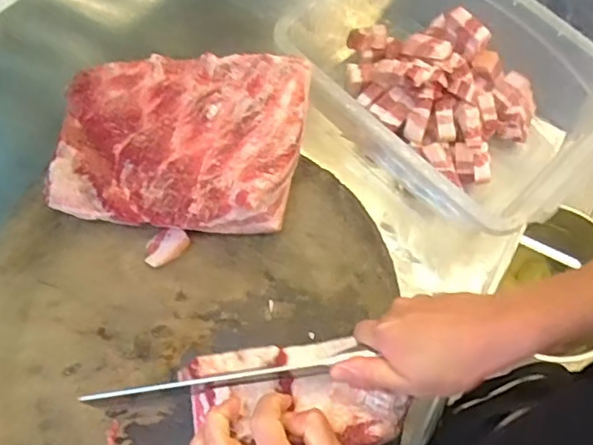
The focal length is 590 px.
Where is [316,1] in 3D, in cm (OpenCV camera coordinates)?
(2.1, -22.9, 60.9)

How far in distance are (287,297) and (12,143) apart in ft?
1.285

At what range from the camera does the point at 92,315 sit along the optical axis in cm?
54.4

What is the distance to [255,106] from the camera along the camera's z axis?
53.8 cm

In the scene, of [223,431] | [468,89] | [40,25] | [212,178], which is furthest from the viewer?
[40,25]

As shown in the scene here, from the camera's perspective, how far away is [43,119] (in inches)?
27.54

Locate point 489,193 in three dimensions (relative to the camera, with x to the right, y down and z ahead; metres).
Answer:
(0.219, -0.033, 0.668)

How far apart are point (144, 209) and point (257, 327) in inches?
5.91

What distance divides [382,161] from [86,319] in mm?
358

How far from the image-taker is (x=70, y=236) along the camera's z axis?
56.8 cm

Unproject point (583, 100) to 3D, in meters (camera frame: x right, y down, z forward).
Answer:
(0.308, -0.130, 0.632)

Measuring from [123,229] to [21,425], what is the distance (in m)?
0.192

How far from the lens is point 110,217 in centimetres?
55.0

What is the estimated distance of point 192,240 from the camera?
570mm

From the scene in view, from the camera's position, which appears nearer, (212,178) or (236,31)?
(212,178)

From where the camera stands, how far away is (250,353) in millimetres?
481

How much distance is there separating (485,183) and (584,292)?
0.293 metres

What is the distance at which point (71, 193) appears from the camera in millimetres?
542

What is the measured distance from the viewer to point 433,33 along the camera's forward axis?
67.6cm

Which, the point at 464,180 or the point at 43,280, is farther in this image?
the point at 464,180

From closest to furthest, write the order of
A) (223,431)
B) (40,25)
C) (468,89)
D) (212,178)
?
(223,431)
(212,178)
(468,89)
(40,25)

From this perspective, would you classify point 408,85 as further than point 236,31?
No

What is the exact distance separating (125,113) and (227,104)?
99 mm
